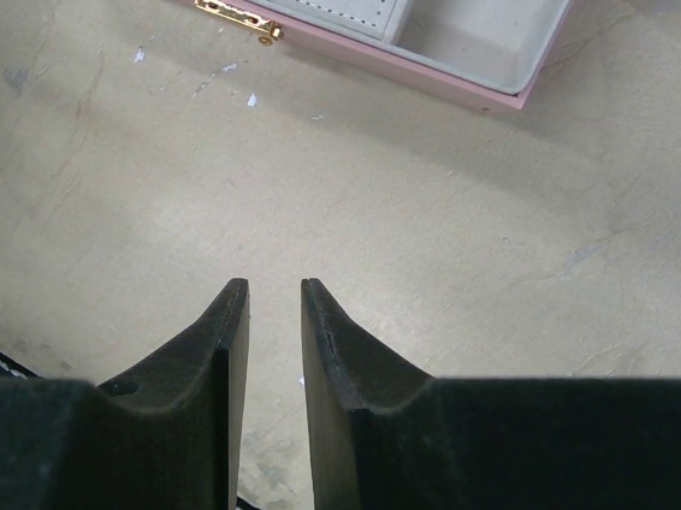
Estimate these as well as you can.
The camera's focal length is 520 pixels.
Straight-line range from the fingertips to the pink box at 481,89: 10.6 cm.
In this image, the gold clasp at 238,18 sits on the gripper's left.
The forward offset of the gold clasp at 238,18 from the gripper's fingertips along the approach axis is 11.6 cm.
